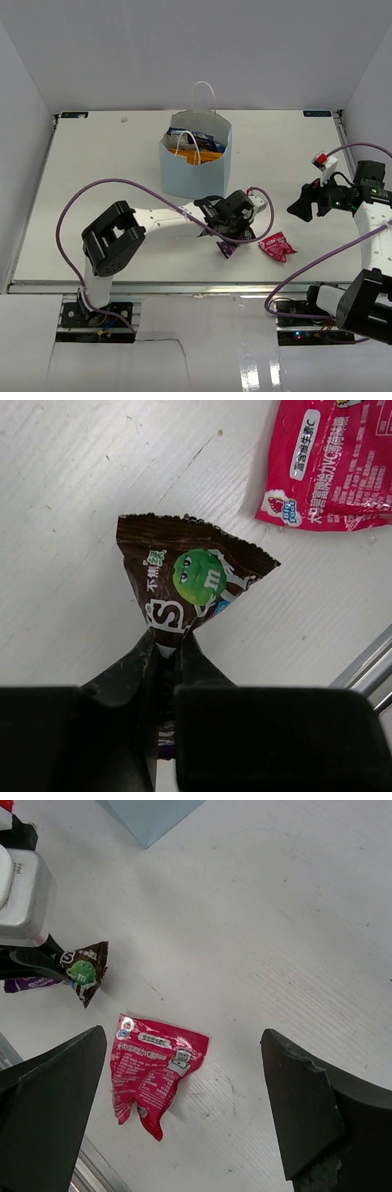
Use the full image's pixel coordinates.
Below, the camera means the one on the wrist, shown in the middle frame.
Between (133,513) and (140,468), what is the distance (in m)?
0.020

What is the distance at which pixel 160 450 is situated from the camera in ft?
0.475

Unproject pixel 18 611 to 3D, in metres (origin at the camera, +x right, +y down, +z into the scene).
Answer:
(-0.087, 0.008, 0.153)

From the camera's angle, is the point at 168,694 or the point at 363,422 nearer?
the point at 168,694

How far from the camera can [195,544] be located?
11.4 cm

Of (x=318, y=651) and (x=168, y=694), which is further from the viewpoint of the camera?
(x=318, y=651)

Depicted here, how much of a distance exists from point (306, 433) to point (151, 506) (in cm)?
8.0

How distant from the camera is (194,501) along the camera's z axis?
0.508 ft

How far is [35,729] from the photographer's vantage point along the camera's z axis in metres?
0.031

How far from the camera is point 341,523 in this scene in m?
0.157

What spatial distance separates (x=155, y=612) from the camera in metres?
0.114

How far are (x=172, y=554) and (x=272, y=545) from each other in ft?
0.249

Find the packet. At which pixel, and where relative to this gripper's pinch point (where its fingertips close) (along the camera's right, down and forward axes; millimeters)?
(189,583), offset (9, -22, -37)

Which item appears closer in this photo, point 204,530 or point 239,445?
point 204,530

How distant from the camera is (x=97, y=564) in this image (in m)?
0.155

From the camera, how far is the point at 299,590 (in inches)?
7.18

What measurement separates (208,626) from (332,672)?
9.1 centimetres

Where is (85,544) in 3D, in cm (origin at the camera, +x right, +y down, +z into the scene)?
(-5.3, -2.5, 15.0)
